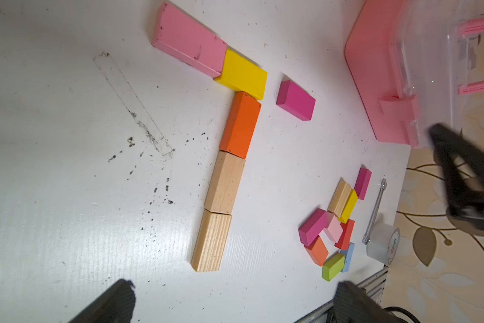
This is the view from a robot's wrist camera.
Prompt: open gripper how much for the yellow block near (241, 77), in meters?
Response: About 0.031 meters

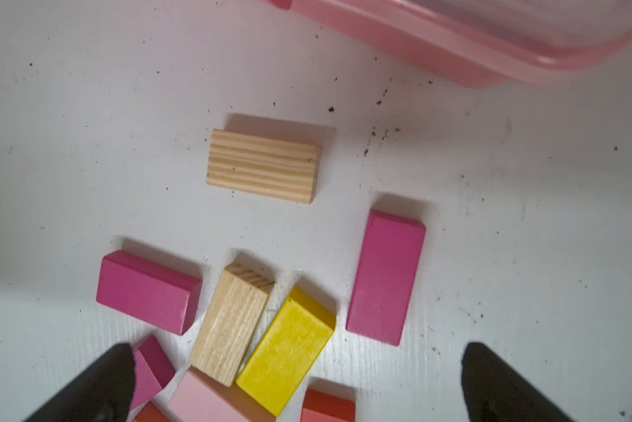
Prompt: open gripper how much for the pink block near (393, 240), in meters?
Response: About 0.028 meters

